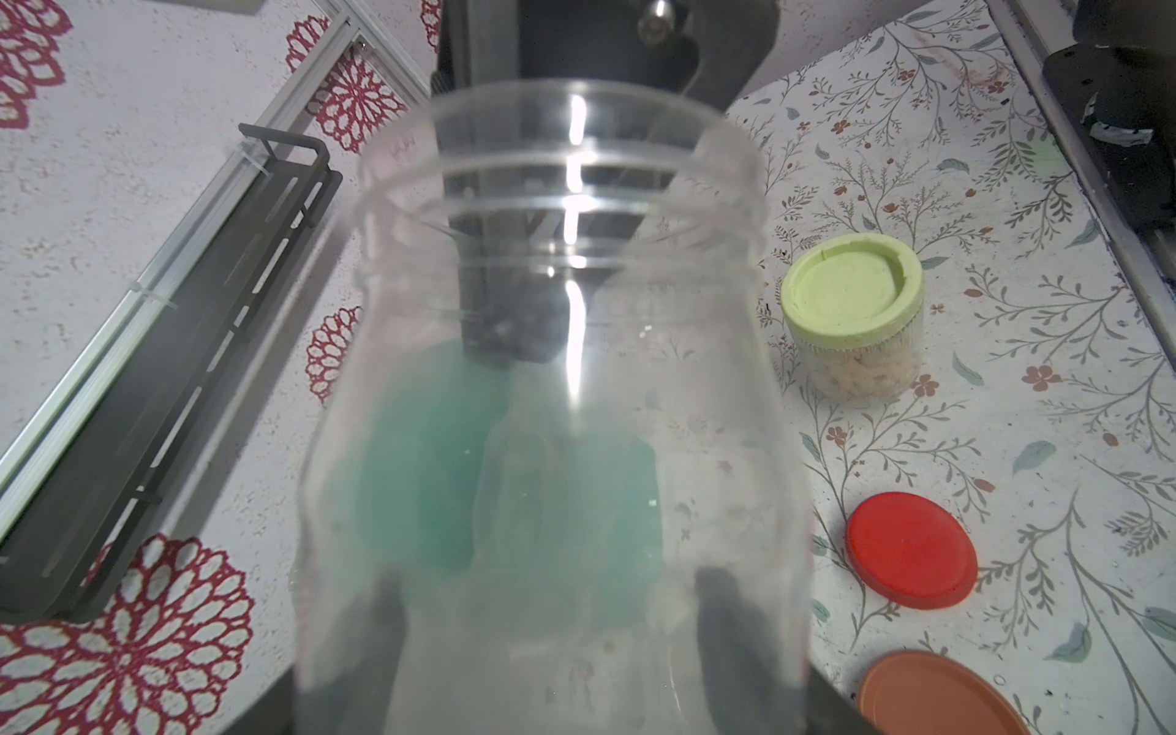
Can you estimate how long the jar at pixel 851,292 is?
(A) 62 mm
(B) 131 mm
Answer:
(B) 131 mm
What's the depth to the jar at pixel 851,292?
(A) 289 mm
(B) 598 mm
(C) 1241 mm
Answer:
(A) 289 mm
